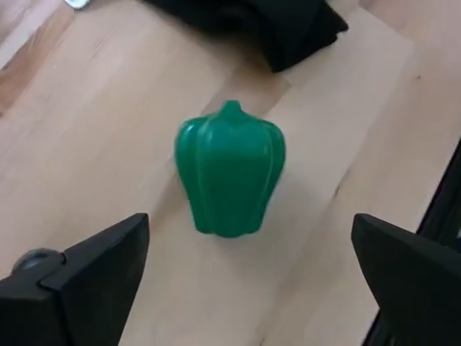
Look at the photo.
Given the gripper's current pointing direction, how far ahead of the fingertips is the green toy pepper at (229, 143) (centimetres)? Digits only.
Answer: 2.0
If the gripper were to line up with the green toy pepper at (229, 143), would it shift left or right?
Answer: left
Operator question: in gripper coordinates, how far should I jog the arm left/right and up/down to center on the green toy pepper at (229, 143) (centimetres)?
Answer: left by 1.0 / up by 2.6
